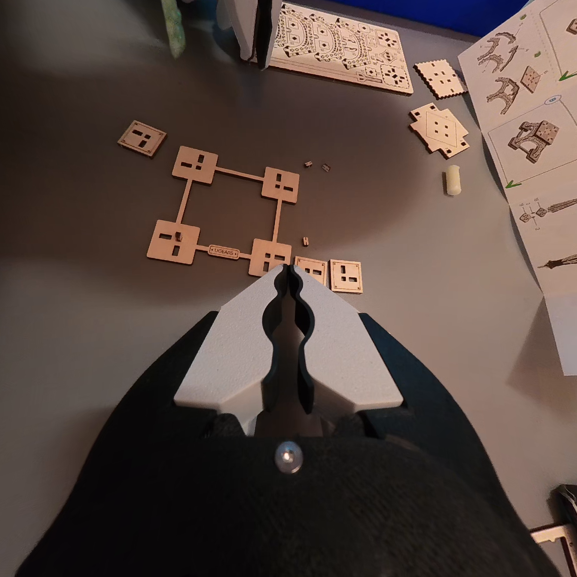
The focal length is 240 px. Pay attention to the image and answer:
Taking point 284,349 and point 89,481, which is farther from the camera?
point 284,349

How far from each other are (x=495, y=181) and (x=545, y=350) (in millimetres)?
155

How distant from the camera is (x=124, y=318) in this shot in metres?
0.131

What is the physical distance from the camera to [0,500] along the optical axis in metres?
0.102

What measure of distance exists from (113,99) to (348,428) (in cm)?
24.0

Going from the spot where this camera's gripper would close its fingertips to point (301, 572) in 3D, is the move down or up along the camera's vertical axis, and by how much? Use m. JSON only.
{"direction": "down", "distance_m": 0.057}

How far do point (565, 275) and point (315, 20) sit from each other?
318mm

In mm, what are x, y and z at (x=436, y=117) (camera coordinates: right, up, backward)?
(142, 164, -232)

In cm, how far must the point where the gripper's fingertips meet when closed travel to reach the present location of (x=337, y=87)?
18.6

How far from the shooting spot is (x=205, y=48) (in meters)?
0.199

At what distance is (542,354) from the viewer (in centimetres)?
18.2

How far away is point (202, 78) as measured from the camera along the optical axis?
190 mm

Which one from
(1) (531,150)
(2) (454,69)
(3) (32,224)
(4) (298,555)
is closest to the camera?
(4) (298,555)

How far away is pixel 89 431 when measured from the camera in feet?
0.375

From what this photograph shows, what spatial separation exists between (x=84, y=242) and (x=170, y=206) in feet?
0.168

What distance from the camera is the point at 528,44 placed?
22.2 cm

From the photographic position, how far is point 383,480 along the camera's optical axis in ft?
0.153

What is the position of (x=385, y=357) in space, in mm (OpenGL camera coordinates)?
(31, -22, -76)

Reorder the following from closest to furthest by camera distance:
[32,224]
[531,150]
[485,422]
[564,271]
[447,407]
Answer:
1. [447,407]
2. [32,224]
3. [485,422]
4. [564,271]
5. [531,150]

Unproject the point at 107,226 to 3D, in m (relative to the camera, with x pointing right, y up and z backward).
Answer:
(-0.107, 0.037, -0.143)

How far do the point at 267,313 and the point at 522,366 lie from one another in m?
0.199

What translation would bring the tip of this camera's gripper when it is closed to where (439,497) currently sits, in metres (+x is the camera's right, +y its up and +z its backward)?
(0.028, -0.053, 0.108)

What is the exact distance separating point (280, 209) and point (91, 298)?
4.91 inches

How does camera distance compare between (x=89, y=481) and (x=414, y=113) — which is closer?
(x=89, y=481)

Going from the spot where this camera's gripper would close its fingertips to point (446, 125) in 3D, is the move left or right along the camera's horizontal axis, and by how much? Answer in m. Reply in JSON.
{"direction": "right", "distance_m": 0.151}

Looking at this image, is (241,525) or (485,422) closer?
(241,525)

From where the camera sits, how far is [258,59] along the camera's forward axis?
0.172m
